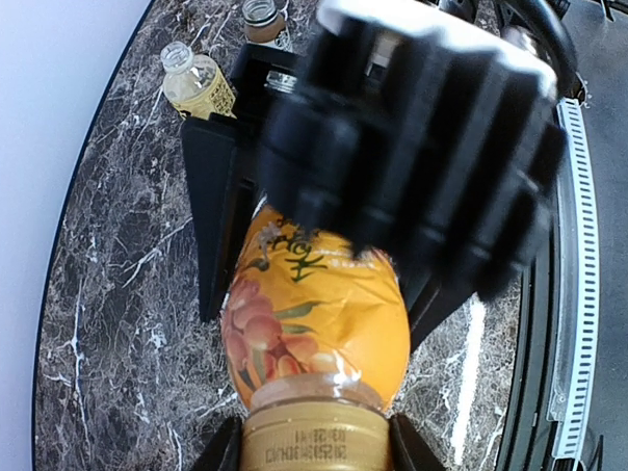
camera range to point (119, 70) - 58.0 cm
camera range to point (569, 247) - 39.2 cm
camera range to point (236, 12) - 57.3 cm
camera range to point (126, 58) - 58.5 cm
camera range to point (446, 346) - 38.8 cm
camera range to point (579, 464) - 31.5 cm
